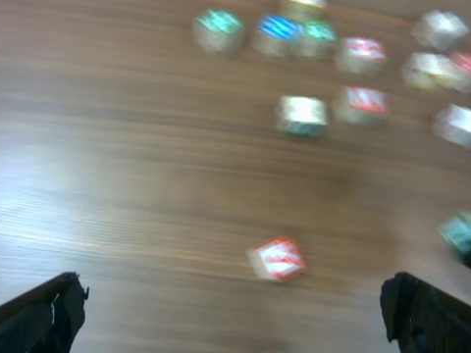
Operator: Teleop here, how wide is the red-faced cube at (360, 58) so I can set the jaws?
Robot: Roughly 0.043 m.
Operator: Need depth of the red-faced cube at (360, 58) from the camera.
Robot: Roughly 0.392 m.
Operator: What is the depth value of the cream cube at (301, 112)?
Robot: Roughly 0.343 m.
